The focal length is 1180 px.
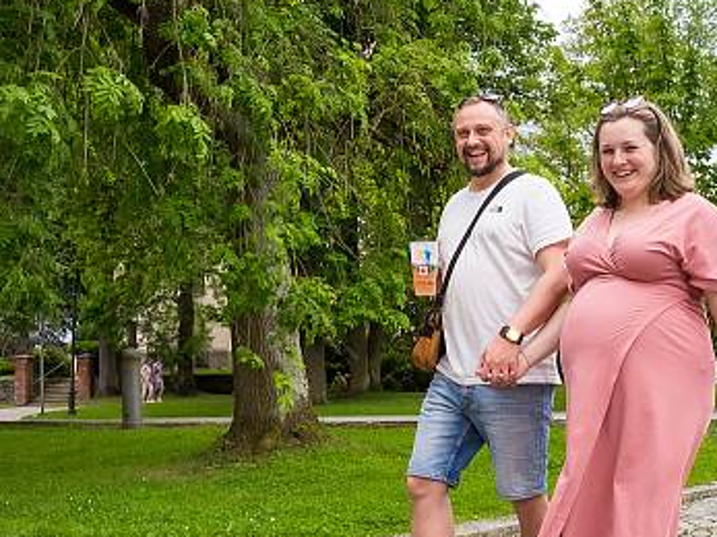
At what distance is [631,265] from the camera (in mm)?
3829

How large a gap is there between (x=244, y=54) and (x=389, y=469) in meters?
4.00

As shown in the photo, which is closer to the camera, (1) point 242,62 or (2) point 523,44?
(1) point 242,62

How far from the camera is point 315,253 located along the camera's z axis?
11.9 metres

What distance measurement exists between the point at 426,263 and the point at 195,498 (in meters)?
5.33

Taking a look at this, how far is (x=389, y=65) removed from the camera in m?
11.5

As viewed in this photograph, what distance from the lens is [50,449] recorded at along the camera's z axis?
52.7 feet

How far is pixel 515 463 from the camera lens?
14.7 ft

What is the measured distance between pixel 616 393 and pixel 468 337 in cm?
87

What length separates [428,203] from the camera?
13599 millimetres

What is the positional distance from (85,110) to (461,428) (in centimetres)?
448

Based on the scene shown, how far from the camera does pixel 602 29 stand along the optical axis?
110ft

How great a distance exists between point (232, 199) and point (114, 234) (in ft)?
12.2

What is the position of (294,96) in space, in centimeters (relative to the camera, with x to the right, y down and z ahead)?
(-52, -142, 993)

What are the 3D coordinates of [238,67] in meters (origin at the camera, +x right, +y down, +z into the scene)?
(-0.90, -1.52, 9.10)

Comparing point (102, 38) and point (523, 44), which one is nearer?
point (102, 38)

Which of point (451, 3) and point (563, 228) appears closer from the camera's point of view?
point (563, 228)

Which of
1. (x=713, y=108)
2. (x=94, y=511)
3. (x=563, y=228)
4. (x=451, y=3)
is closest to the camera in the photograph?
(x=563, y=228)

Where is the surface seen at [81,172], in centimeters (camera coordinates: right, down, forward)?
(-199, -69, 872)

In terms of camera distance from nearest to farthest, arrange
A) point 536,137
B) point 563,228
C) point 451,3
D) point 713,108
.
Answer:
point 563,228 < point 451,3 < point 536,137 < point 713,108

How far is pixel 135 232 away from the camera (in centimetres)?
1101

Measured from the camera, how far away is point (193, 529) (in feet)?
25.6

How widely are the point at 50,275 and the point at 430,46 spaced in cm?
441
